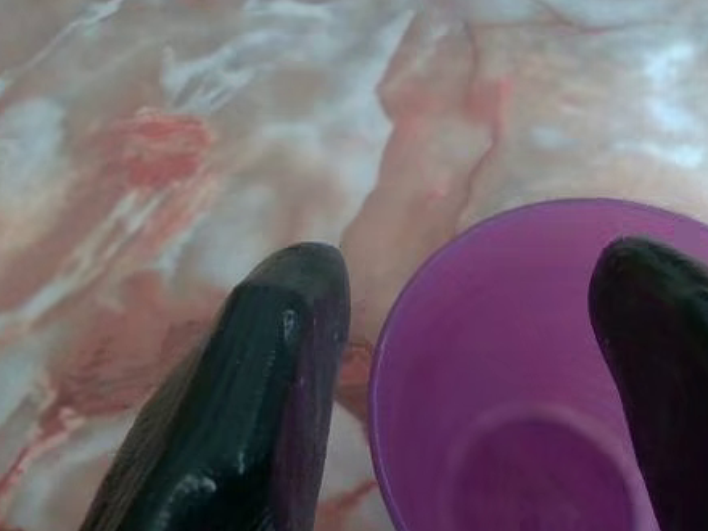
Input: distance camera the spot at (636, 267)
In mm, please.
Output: about 87 mm
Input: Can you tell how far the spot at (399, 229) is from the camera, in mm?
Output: about 213 mm
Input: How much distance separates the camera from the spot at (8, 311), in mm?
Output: about 212 mm
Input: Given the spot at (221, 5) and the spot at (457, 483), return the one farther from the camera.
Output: the spot at (221, 5)
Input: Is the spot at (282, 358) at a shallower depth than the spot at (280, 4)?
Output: yes
